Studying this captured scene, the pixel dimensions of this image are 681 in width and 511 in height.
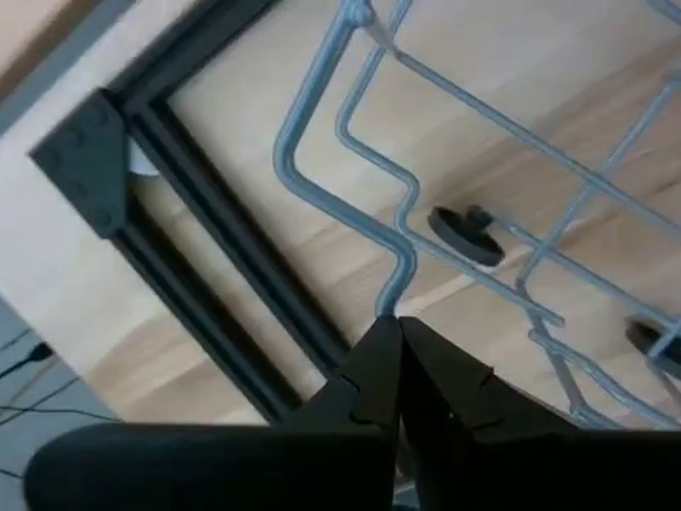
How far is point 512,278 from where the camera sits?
266 millimetres

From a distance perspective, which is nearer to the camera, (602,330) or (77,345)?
(602,330)

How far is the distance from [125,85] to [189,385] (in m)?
0.20

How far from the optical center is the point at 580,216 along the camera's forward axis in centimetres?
24.7

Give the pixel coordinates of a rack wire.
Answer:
[386, 213]

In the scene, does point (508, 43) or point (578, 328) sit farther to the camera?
point (578, 328)

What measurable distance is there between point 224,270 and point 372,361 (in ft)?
0.73

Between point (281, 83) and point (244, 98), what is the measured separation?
23 millimetres

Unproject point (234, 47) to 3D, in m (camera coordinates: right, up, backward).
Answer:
(-0.056, 0.110, -0.245)

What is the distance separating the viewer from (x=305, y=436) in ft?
0.12

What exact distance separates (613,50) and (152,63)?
229 mm

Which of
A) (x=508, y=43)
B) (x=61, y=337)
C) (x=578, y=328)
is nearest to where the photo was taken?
(x=508, y=43)

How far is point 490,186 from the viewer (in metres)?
0.25

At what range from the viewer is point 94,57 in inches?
10.07

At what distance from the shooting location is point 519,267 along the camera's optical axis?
0.862 ft

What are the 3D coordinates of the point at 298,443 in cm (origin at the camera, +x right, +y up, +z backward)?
(-0.3, -1.4, -3.5)

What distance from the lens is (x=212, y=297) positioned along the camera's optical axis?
0.29m

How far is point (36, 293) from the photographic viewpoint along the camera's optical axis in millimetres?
318
